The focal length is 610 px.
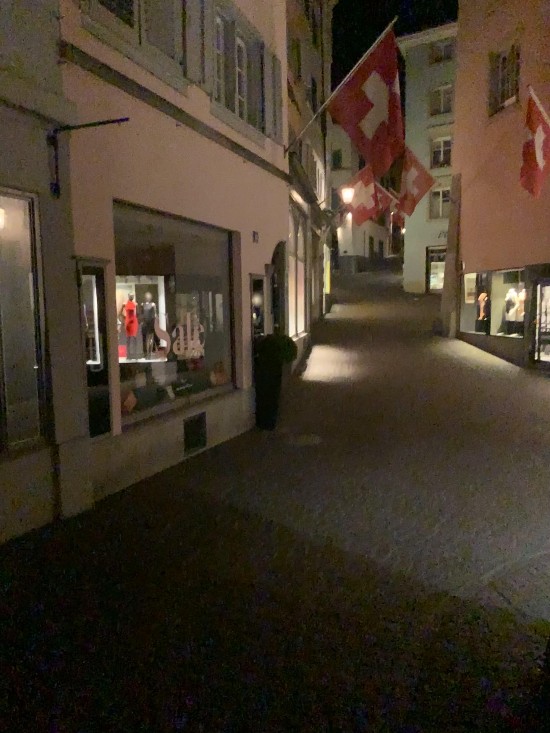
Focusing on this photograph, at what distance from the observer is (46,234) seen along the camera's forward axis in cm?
460

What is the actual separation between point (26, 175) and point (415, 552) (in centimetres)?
395

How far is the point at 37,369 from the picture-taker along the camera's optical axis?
4.57m

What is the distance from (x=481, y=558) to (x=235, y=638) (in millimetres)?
2182

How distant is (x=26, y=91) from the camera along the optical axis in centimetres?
433

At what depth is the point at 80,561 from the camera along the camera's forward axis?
3.92 meters

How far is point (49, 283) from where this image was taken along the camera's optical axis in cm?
465

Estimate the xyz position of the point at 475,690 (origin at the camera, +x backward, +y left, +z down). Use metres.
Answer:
(-2.77, -0.91, 1.50)

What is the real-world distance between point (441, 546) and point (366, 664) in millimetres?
1851

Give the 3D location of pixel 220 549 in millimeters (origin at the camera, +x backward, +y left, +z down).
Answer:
(-4277, 372, 1337)

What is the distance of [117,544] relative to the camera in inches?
167

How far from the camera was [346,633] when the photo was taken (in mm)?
3270

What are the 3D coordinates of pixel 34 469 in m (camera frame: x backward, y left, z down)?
(-4.49, 1.76, 0.82)

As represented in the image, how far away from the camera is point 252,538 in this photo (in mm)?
4539

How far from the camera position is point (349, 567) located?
4.20 m
